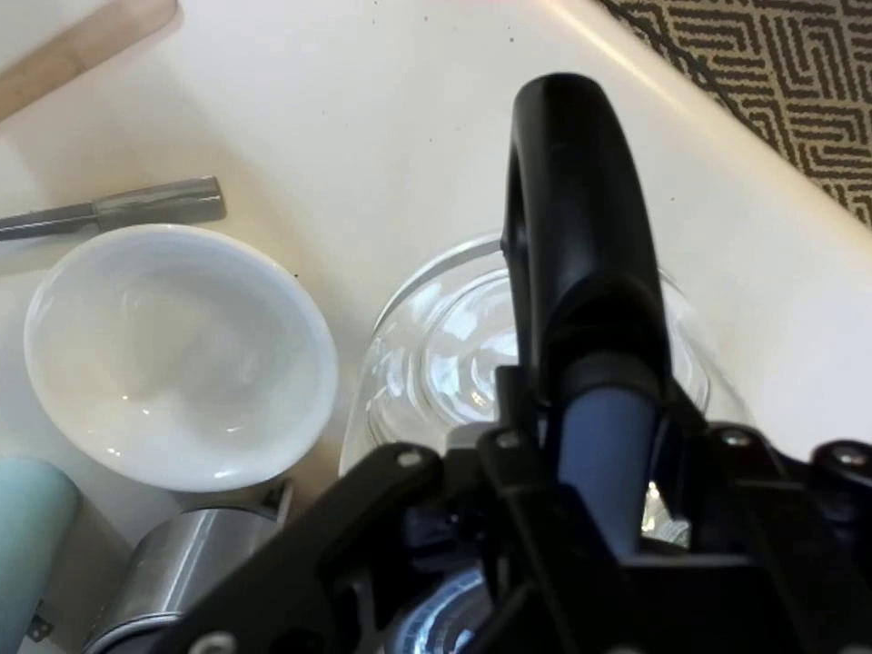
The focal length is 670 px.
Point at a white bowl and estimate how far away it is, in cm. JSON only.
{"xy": [181, 363], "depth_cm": 33.8}
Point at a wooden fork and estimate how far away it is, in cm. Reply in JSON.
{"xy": [14, 90], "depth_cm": 28.0}
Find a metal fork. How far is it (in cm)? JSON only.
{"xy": [149, 204], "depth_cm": 30.2}
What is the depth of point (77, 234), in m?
0.307
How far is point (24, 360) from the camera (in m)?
0.334
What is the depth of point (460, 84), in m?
0.294
